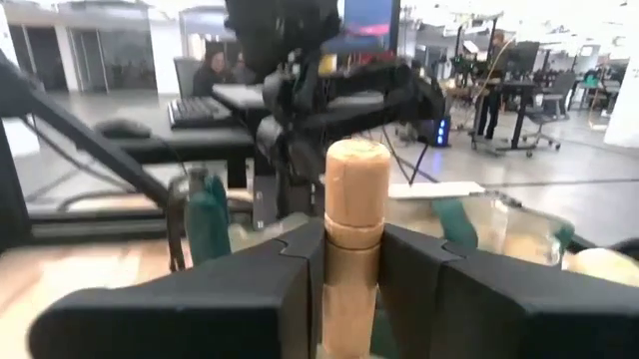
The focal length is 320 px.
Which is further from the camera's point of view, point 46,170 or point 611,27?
point 611,27

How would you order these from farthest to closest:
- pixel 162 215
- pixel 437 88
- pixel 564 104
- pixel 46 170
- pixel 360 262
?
pixel 564 104, pixel 46 170, pixel 437 88, pixel 162 215, pixel 360 262

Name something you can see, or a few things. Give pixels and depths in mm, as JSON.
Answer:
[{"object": "upright trowel handle", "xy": [355, 229], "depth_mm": 91}]

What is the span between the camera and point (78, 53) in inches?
167.50

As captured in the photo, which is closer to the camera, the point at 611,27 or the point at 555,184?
the point at 555,184

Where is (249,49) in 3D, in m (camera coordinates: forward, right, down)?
(0.377, -0.083, -0.154)

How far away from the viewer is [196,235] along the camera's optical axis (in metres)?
0.14

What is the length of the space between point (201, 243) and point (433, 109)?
490 mm

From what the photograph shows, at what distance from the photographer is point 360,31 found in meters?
0.74

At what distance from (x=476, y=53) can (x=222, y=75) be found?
382.1 cm

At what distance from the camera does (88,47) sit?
426.5 cm

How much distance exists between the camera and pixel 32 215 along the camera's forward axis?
0.44 metres

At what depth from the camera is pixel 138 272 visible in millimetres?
364

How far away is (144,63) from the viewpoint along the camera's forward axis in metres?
4.50

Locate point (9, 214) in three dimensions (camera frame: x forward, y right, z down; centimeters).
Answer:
(38.9, -37.7, 4.2)

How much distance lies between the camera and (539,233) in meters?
0.20

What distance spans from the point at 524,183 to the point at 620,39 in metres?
3.07

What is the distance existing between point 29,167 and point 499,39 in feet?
19.48
